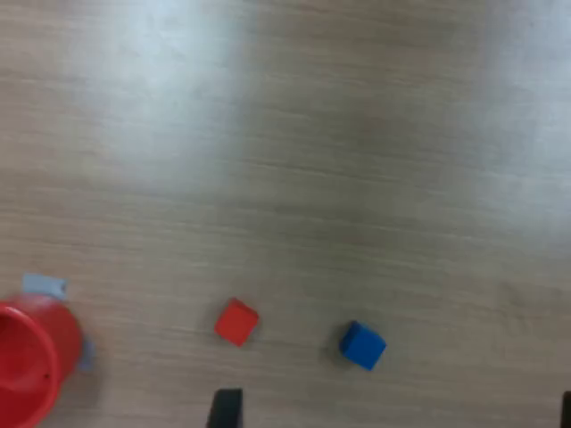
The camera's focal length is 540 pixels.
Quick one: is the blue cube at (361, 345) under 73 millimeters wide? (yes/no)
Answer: Yes.
